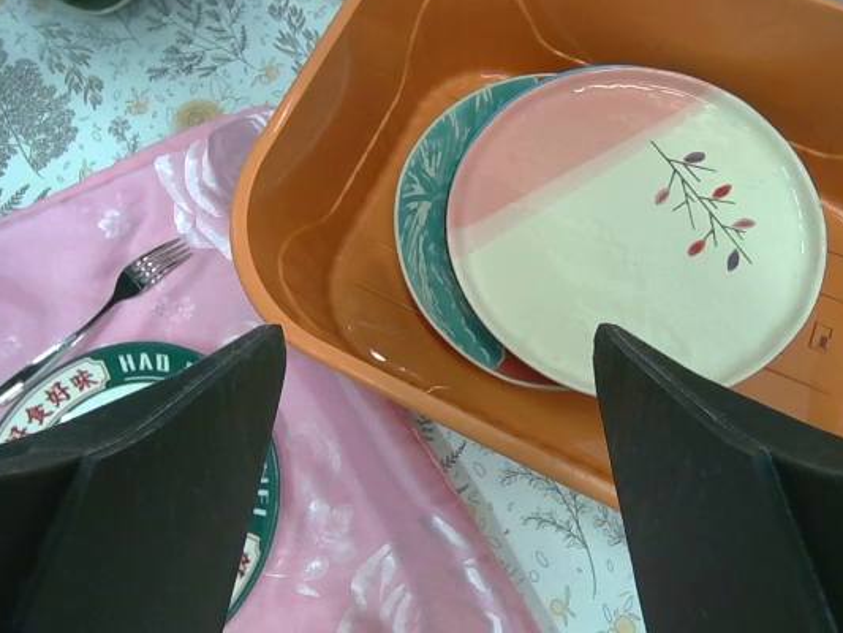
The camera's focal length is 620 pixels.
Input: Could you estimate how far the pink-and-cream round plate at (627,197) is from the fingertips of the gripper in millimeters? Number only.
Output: 249
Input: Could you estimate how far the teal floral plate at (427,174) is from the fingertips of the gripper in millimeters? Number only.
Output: 272
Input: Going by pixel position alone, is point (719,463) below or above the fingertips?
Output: below
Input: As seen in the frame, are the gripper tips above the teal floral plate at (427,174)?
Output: no
